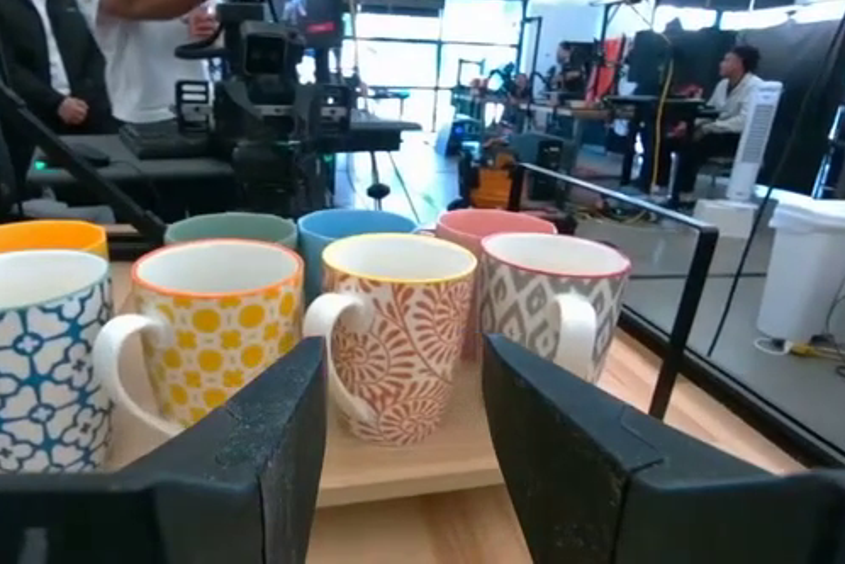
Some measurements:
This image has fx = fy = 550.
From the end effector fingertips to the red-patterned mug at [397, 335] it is 181 millimetres.
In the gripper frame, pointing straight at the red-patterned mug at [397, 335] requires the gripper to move down.
